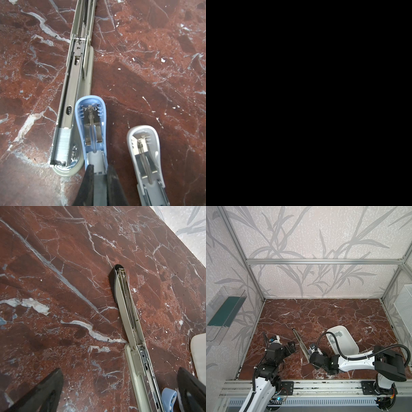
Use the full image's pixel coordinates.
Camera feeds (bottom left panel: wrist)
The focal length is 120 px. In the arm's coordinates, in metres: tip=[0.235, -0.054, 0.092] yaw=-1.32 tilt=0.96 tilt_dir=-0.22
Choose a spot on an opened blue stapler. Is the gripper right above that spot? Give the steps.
Opened blue stapler: at (168, 397)
Spot straight below the gripper: (84, 367)
Offset right in the image ≈ 0.127 m
Offset up in the image ≈ -0.046 m
Image right, in the arm's axes = (cos(yaw), sin(yaw)) = (cos(-1.32), sin(-1.32)) = (0.248, -0.969)
Image up, in the arm's axes = (-sin(yaw), cos(yaw)) = (0.969, 0.248)
Move = offset right · image right + offset up · image up = 0.127 · (0.248, -0.969) + (-0.046) · (0.969, 0.248) = (-0.013, -0.134) m
Goal = tip + move = (0.235, -0.054) + (-0.013, -0.134) = (0.222, -0.188) m
Distance to move = √((-0.013)² + (-0.134)²) = 0.135 m
Lined up (within 0.02 m)? 0.135 ≥ 0.02, so no
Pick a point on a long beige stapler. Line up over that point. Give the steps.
Long beige stapler: at (129, 316)
Spot straight below the gripper: (84, 367)
Offset right in the image ≈ 0.062 m
Offset up in the image ≈ 0.072 m
Image right, in the arm's axes = (cos(yaw), sin(yaw)) = (cos(-1.32), sin(-1.32)) = (0.248, -0.969)
Image up, in the arm's axes = (-sin(yaw), cos(yaw)) = (0.969, 0.248)
Move = offset right · image right + offset up · image up = 0.062 · (0.248, -0.969) + 0.072 · (0.969, 0.248) = (0.085, -0.042) m
Goal = tip + move = (0.235, -0.054) + (0.085, -0.042) = (0.320, -0.096) m
Distance to move = √(0.085² + (-0.042)²) = 0.095 m
Lined up before the move (within 0.02 m)? 0.095 ≥ 0.02, so no
